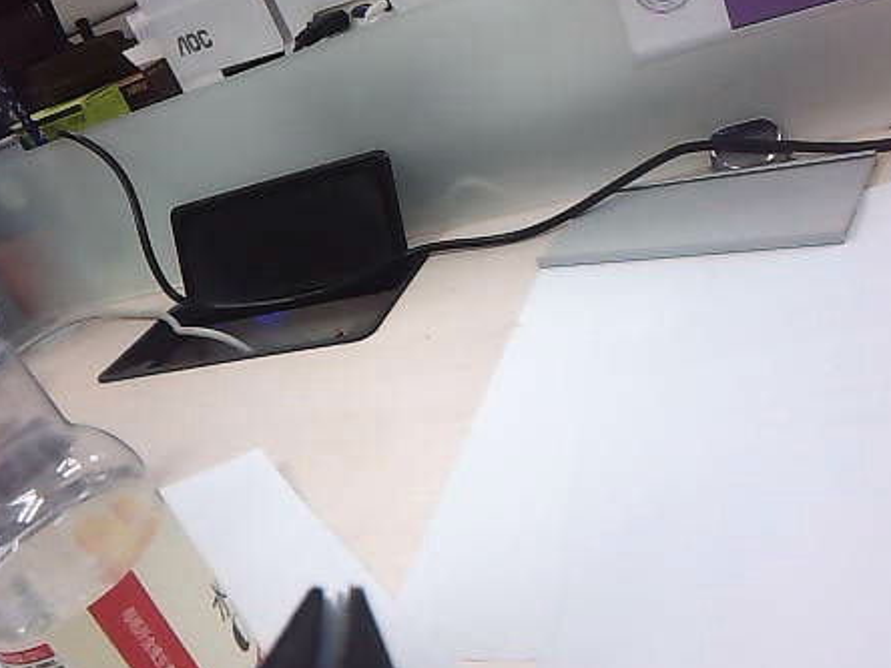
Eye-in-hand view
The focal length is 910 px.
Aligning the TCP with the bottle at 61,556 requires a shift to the left.
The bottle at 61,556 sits two hundred fifty-four millimetres from the camera.
